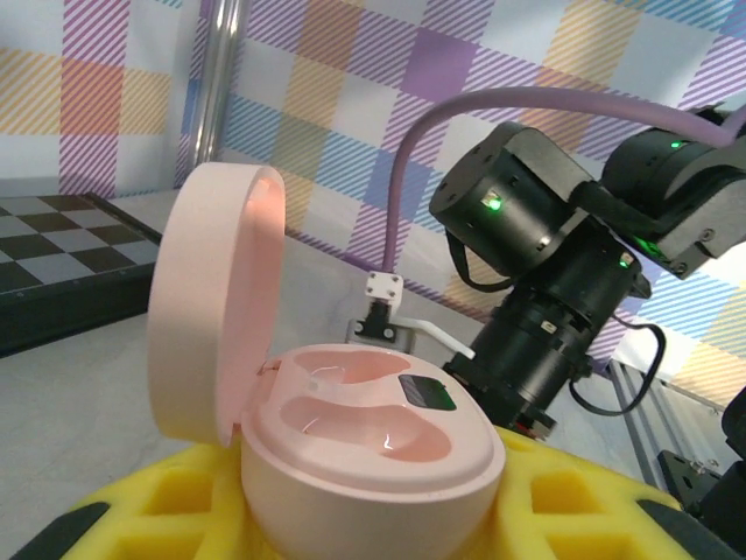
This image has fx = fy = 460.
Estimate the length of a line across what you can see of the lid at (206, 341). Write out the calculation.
Actual size ≈ 3.8 cm
Edges: (191, 440), (235, 165)
Apparent size = sqrt((235 - 191)^2 + (440 - 165)^2) = 278 px
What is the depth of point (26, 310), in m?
0.32
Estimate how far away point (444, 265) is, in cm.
72.2
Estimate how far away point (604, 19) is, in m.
0.57
